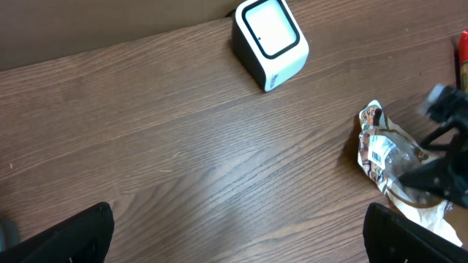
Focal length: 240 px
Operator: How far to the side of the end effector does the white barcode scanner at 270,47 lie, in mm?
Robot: 53 to the right
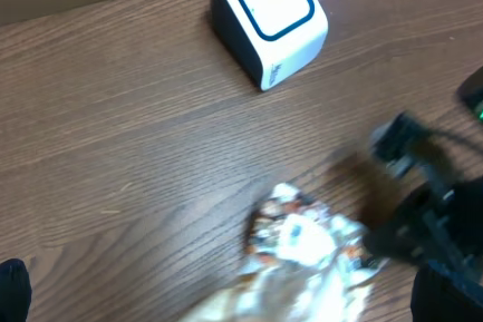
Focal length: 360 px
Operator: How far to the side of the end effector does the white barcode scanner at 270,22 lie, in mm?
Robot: 53 to the right
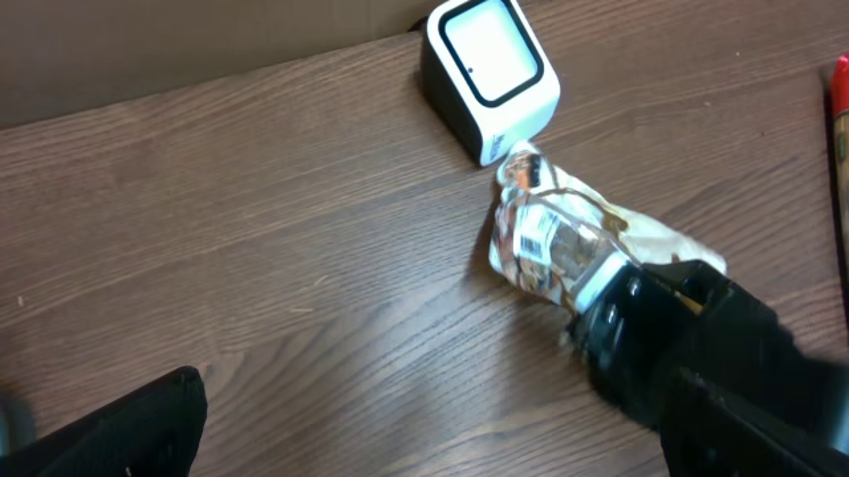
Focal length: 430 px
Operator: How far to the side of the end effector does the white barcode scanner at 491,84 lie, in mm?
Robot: 53 to the right
